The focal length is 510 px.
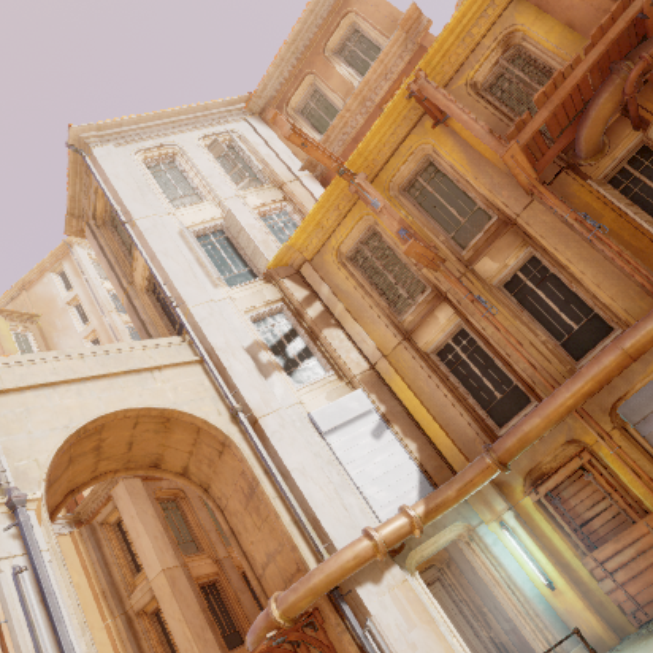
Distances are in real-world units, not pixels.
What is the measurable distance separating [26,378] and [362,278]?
27.4 ft

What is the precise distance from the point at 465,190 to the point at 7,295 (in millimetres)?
41721

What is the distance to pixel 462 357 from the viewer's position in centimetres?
1232

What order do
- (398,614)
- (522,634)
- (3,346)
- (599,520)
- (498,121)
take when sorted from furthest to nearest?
(3,346) > (498,121) > (522,634) > (599,520) > (398,614)

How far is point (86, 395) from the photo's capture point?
11.1 metres

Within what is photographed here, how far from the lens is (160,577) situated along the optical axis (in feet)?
54.7

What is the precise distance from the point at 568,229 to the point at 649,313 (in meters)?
2.84

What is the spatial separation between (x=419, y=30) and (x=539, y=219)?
8.49 m

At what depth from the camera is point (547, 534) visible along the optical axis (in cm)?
994

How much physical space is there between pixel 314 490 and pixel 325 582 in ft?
6.81

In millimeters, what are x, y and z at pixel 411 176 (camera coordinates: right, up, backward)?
(2256, 3809, -13856)

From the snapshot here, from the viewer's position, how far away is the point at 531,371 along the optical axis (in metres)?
10.8

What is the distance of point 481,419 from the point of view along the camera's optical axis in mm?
11468

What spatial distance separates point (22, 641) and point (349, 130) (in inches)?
637

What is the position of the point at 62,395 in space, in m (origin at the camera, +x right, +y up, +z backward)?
(-5.54, -1.52, -10.89)

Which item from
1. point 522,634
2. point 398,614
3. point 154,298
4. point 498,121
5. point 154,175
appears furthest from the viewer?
point 154,175

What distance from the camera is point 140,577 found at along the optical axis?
59.1ft

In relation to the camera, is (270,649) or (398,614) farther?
(270,649)

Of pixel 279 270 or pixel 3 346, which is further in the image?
pixel 3 346

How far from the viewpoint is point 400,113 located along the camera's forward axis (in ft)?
44.9

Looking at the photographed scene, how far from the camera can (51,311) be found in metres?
40.9

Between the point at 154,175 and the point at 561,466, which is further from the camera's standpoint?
the point at 154,175

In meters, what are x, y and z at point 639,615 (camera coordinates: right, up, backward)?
(5.96, -5.49, -8.67)
